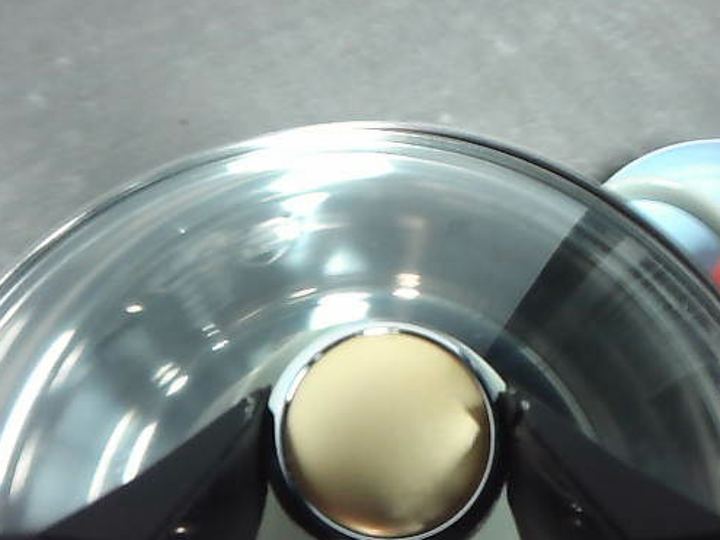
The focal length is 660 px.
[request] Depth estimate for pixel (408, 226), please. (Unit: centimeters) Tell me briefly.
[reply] Roughly 21cm from the viewpoint.
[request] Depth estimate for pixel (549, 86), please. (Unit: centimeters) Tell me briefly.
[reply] Roughly 41cm from the viewpoint.
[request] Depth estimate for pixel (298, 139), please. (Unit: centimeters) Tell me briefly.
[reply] Roughly 21cm from the viewpoint.
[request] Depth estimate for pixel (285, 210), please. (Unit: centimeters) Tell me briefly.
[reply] Roughly 21cm from the viewpoint.
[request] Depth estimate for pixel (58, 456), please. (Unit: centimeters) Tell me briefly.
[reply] Roughly 20cm from the viewpoint.
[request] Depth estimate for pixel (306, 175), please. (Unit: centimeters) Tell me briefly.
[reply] Roughly 21cm from the viewpoint.
